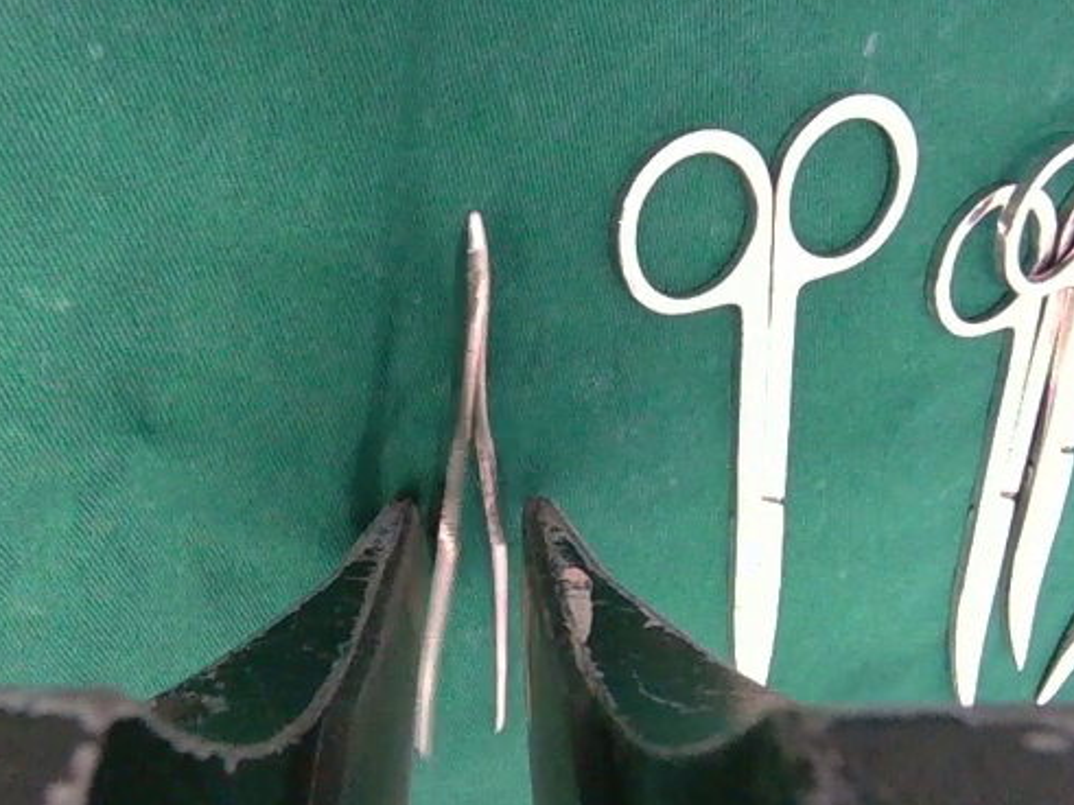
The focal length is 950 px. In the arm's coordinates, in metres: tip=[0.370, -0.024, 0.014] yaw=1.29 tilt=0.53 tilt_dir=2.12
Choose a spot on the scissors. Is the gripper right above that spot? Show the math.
Scissors: pixel (775, 265)
Spot straight below the gripper: (460, 514)
Gap right in the picture ≈ 0.053 m
Gap up in the picture ≈ 0.035 m
Picture right, in the arm's axes = (cos(yaw), sin(yaw)) = (cos(1.29), sin(1.29)) = (0.277, 0.961)
Picture up, in the arm's axes = (-sin(yaw), cos(yaw)) = (-0.961, 0.277)
Move = gap right * picture right + gap up * picture up = 0.053 * (0.277, 0.961) + 0.035 * (-0.961, 0.277) = (-0.019, 0.061) m
Goal = tip + move = (0.370, -0.024) + (-0.019, 0.061) = (0.351, 0.037) m
Length of the move = sqrt((-0.019)^2 + 0.061^2) = 0.064 m
Lined up (within 0.02 m)? 0.064 >= 0.02, so no
